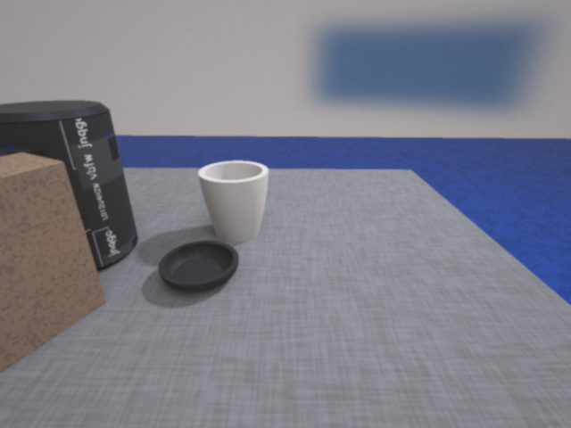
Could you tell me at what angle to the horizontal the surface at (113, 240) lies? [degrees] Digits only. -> 90
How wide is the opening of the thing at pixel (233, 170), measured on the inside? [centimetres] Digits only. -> 4.7
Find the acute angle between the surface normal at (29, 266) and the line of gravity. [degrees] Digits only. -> 90
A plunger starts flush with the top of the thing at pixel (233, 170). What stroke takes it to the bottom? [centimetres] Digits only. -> 4.8
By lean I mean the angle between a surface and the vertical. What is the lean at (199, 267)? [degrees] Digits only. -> 90
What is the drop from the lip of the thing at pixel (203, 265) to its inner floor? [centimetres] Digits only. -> 0.9
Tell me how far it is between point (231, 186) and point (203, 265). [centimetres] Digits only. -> 6.1
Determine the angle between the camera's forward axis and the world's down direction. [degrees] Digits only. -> 64
